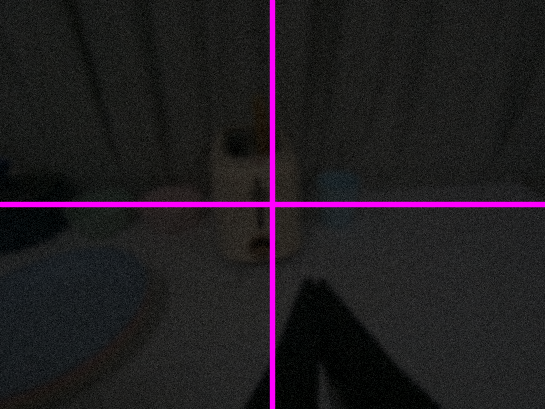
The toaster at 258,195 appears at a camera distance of 17 inches.
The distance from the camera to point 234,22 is 21 inches.
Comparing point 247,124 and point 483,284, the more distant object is point 247,124.
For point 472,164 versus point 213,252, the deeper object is point 472,164.
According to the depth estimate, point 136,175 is 27 inches from the camera.
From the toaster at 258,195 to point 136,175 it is 14 inches.
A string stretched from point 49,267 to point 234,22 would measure 18 inches.
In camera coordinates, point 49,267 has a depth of 20 inches.
